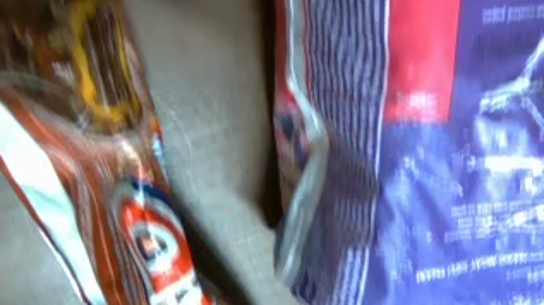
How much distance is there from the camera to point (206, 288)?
16.4cm

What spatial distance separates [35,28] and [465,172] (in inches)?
3.67

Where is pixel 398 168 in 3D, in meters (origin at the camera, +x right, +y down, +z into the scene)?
(0.026, 0.003, 0.116)

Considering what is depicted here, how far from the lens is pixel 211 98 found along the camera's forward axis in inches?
6.09

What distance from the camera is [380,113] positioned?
11.2 cm

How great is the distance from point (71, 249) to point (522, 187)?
0.369ft

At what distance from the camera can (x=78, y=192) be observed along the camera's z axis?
0.134 meters

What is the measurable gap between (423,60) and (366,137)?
2.0cm

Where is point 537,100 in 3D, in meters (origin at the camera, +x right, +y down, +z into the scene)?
(0.053, -0.010, 0.115)

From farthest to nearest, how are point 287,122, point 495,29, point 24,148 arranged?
point 287,122
point 24,148
point 495,29

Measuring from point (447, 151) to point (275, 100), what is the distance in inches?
2.17

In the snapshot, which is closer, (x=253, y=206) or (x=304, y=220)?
(x=304, y=220)

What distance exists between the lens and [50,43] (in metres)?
0.113

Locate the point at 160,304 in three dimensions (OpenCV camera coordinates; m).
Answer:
(-0.030, 0.041, 0.147)

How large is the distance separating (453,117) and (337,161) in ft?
0.092

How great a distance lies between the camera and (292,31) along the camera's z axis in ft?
0.411

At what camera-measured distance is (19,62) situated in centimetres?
11.3

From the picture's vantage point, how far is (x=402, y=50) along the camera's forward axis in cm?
10.4

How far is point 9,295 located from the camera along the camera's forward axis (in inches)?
6.11

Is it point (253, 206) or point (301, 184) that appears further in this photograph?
point (253, 206)

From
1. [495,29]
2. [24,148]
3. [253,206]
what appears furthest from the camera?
[253,206]

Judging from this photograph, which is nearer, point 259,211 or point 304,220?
point 304,220
